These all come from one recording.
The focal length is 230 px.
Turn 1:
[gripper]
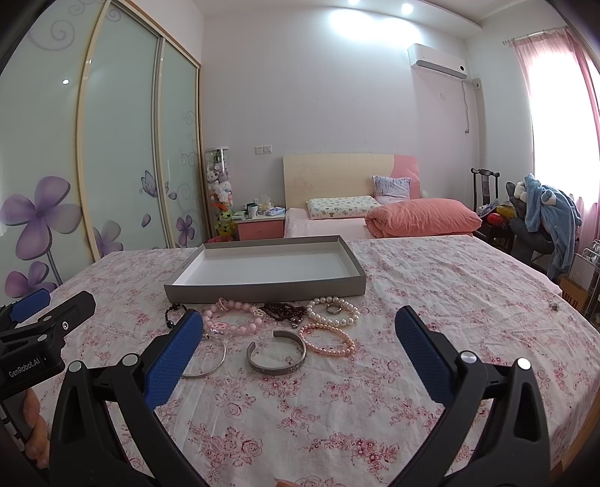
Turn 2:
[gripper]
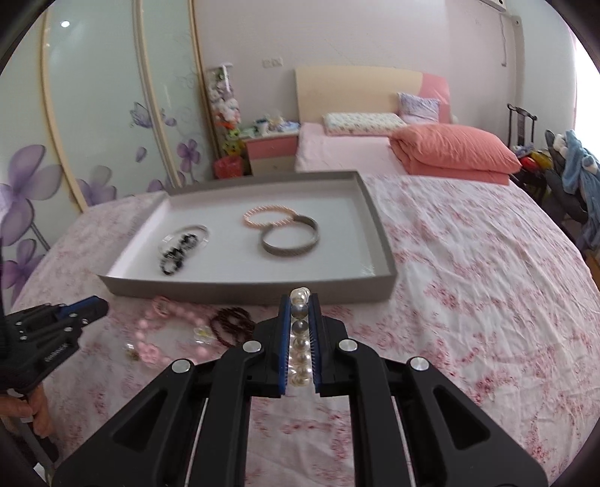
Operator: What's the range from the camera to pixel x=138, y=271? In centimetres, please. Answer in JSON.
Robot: {"result_cm": 25}
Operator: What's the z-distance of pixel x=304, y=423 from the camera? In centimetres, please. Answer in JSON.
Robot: {"result_cm": 12}
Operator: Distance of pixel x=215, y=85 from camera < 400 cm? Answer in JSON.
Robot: {"result": true}
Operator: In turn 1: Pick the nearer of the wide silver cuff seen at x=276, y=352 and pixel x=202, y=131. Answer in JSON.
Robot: {"result": "wide silver cuff seen at x=276, y=352"}
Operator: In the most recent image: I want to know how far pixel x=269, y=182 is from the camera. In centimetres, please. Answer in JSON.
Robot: {"result_cm": 34}
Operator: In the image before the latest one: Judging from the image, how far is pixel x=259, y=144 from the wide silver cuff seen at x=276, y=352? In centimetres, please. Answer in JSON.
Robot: {"result_cm": 234}
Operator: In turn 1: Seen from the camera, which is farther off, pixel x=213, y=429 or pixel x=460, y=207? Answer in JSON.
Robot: {"result": "pixel x=460, y=207"}
